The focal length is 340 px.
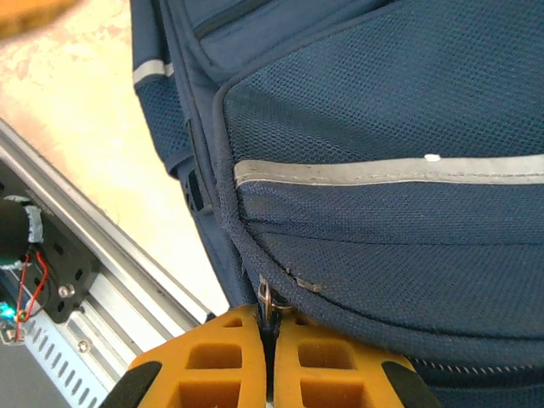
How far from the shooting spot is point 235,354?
7.1 centimetres

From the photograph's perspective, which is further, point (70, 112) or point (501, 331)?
point (70, 112)

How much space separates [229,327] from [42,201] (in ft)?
1.085

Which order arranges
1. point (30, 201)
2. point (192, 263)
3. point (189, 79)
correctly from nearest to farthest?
point (189, 79)
point (192, 263)
point (30, 201)

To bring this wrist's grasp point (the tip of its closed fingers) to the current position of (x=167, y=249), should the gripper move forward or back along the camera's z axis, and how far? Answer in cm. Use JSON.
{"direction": "forward", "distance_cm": 17.7}

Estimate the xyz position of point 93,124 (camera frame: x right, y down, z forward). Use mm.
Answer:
(-166, -73, 313)

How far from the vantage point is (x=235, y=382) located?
0.192ft

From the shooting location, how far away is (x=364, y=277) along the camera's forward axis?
86 mm

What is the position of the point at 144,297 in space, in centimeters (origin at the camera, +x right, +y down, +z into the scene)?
(-10.4, 7.9, 27.6)

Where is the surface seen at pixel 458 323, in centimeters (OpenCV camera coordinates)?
(4.3, 2.8, 7.6)

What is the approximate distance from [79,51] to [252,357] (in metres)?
0.369

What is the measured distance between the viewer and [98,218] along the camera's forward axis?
11.88 inches

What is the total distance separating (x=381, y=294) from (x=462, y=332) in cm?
1.9

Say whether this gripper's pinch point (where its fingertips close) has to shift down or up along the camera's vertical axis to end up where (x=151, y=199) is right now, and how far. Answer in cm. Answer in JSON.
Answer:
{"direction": "up", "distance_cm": 3.6}

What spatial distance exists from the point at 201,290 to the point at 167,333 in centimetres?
4.7

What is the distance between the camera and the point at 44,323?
0.313m

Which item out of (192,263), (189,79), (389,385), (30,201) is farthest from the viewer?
(30,201)

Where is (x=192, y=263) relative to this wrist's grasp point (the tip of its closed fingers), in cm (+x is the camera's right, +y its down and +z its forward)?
(-6.1, 1.4, 16.7)

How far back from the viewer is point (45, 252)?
1.011 ft

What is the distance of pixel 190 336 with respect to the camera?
7.4 centimetres

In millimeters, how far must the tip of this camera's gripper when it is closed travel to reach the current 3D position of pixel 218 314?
169

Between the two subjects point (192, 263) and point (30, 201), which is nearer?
point (192, 263)

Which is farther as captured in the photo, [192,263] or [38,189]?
[38,189]

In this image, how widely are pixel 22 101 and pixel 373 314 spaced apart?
1.389 ft

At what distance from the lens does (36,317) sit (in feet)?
1.040

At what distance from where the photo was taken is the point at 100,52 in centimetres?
31.8

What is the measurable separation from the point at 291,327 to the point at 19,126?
1.324 feet
